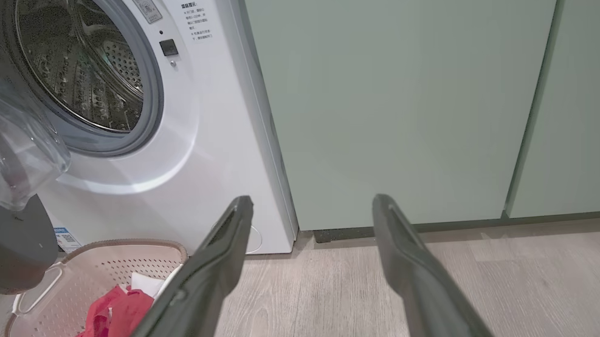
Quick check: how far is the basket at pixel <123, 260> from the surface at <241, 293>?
27.1 centimetres.

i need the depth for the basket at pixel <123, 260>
65.2 centimetres.

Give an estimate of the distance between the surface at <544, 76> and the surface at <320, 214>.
44.6 centimetres.

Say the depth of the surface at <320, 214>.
61.9 centimetres.

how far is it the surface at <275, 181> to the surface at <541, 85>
47.0 centimetres.

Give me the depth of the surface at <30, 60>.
59.8 centimetres.

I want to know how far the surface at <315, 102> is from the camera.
48.6 centimetres.

